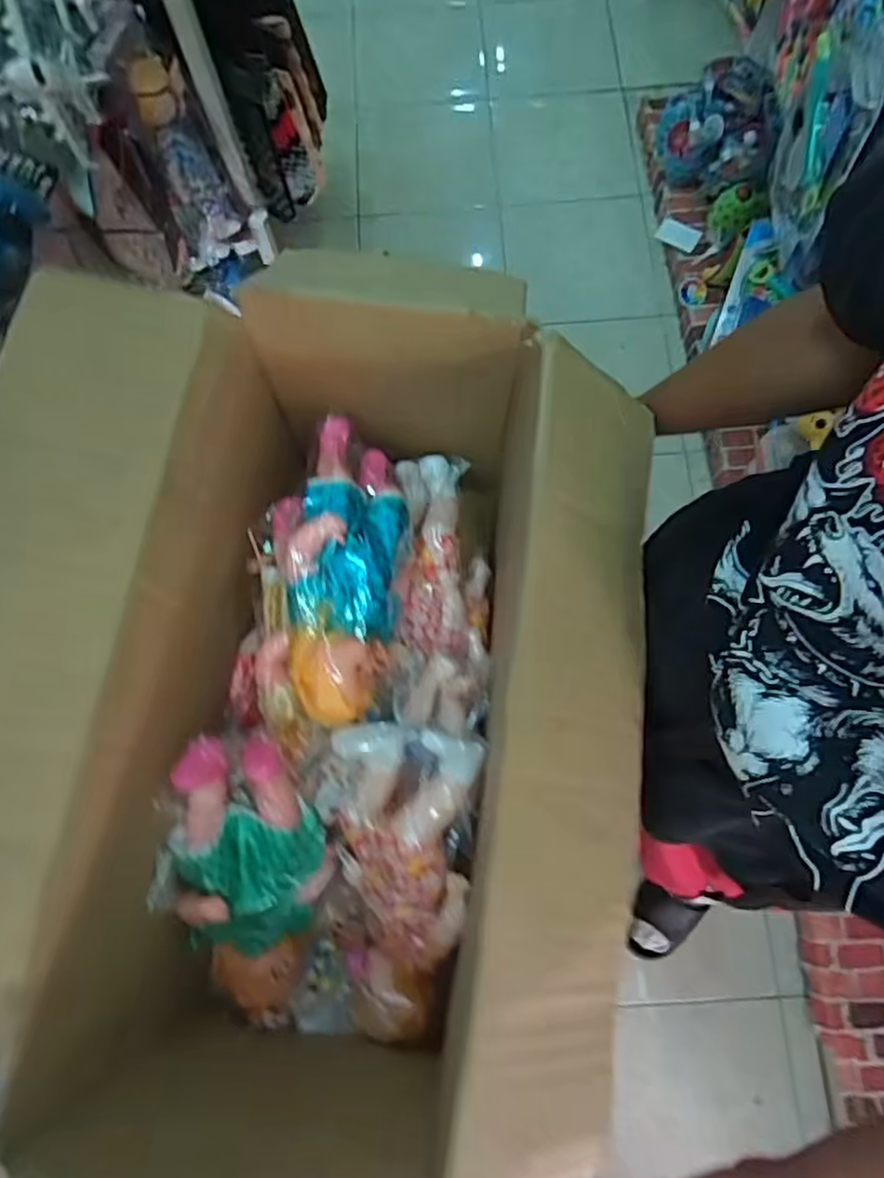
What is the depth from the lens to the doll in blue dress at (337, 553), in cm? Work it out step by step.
Edge pixels: (348, 421), (311, 722)
True size across the line of sight ~ 31.0 cm
Apparent size = sqrt((348 - 311)**2 + (722 - 421)**2) = 303 px
Focal length ~ 660 px
Distance = focal length * true size / apparent size = 660 * 31.0 / 303 = 67.5 cm
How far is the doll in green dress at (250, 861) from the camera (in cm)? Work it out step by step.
Edge pixels: (251, 732), (276, 1025)
True size across the line of sight ~ 28.0 cm
Apparent size = sqrt((276 - 251)**2 + (1025 - 732)**2) = 294 px
Distance = focal length * true size / apparent size = 660 * 28.0 / 294 = 62.9 cm
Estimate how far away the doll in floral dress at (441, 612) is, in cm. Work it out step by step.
Edge pixels: (444, 457), (441, 729)
True size across the line of sight ~ 30.7 cm
Apparent size = sqrt((444 - 441)**2 + (729 - 457)**2) = 272 px
Distance = focal length * true size / apparent size = 660 * 30.7 / 272 = 74.5 cm
